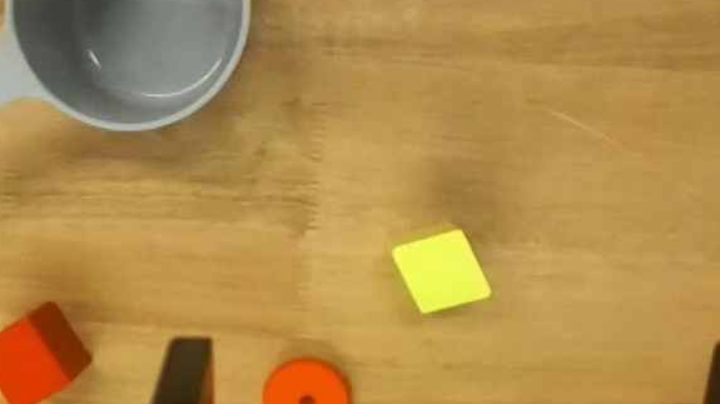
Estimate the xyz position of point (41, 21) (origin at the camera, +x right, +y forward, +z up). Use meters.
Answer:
(-0.120, 0.344, 0.068)

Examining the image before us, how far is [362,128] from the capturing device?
38.3cm

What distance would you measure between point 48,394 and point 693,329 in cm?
26.7

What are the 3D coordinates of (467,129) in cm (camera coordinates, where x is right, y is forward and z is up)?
(4.3, 38.5, 2.9)

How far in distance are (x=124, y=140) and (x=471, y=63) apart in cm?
14.6

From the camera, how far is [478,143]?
1.264 ft

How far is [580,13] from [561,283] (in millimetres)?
110

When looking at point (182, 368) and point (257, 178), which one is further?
point (257, 178)

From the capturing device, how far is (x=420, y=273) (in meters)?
0.353

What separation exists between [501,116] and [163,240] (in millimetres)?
149

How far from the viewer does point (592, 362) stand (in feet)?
1.291

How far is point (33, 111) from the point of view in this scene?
37.9 cm

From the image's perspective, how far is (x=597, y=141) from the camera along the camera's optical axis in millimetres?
387

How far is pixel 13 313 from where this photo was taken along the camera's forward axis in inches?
15.14

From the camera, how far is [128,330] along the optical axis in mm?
386

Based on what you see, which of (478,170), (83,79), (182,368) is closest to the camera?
(182,368)

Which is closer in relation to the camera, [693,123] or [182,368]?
[182,368]

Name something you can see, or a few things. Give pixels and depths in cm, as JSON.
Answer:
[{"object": "yellow block", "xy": [443, 273], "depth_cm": 35.3}, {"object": "orange block", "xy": [25, 360], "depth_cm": 35.3}]
